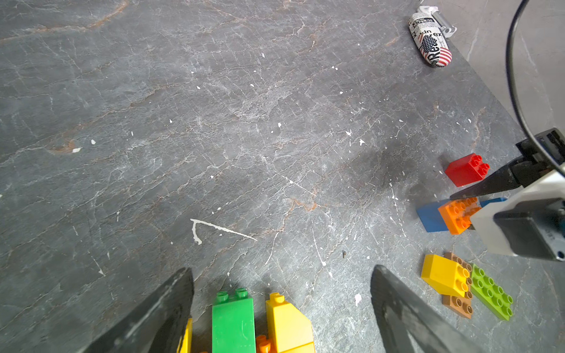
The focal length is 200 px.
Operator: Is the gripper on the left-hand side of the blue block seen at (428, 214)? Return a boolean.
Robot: True
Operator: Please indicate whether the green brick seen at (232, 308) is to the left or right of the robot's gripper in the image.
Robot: Left
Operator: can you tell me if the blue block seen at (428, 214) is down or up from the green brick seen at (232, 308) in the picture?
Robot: Up
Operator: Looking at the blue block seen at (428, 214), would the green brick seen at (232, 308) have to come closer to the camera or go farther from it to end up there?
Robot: Farther
